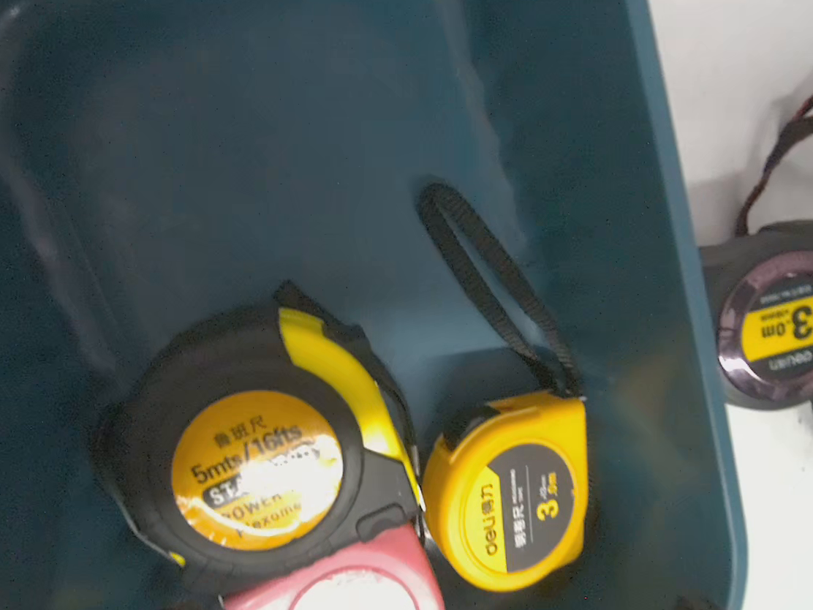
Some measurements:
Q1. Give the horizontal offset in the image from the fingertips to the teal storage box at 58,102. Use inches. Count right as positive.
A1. -3.8

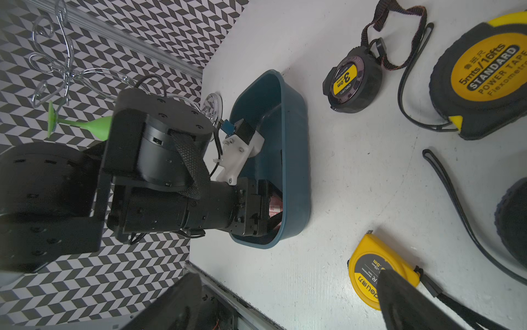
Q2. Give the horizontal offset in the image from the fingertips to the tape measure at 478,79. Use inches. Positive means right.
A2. 5.6

